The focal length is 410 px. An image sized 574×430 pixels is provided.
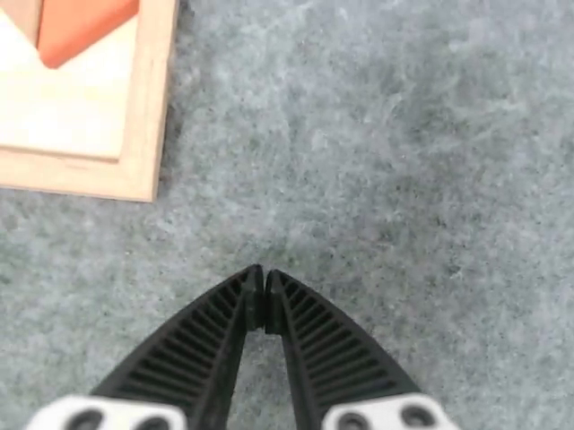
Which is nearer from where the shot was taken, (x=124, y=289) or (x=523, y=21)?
(x=124, y=289)

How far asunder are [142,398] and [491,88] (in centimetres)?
15.6

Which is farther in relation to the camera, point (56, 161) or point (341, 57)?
point (341, 57)

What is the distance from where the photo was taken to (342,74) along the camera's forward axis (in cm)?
14.6

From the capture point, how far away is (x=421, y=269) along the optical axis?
0.15 meters

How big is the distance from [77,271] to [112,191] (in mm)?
28

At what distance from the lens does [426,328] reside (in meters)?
0.15

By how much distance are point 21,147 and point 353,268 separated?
114 mm

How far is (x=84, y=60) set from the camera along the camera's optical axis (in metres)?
0.13

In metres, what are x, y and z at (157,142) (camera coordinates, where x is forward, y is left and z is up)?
(0.128, 0.039, 0.021)

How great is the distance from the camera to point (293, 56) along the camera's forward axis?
144 millimetres

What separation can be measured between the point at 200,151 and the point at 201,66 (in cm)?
2.9

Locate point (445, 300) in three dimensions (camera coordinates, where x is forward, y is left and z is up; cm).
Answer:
(15.0, -6.0, -3.3)

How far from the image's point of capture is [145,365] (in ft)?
0.29

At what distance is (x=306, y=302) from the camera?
4.43 inches

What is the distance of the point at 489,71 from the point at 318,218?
0.289ft

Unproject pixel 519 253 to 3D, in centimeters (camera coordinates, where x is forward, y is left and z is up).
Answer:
(15.7, -9.1, -1.6)

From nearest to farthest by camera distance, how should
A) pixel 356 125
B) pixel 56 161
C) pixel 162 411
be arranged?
pixel 162 411, pixel 56 161, pixel 356 125

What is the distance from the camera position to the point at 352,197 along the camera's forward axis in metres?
0.14

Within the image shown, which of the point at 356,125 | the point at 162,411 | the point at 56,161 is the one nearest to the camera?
the point at 162,411

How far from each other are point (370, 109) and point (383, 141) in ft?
0.04

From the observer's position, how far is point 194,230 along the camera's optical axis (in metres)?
0.14

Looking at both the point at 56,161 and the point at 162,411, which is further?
the point at 56,161
